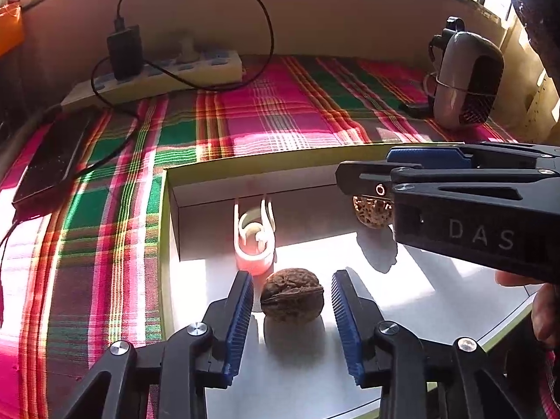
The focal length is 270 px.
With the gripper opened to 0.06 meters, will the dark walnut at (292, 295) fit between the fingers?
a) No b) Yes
b
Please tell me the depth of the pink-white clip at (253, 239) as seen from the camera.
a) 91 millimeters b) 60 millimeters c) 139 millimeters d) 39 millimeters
c
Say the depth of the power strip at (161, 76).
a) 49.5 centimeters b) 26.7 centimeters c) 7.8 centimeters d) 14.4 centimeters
b
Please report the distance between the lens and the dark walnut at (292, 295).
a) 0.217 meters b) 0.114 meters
b
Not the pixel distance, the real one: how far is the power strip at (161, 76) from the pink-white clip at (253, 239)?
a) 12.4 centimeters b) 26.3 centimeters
b
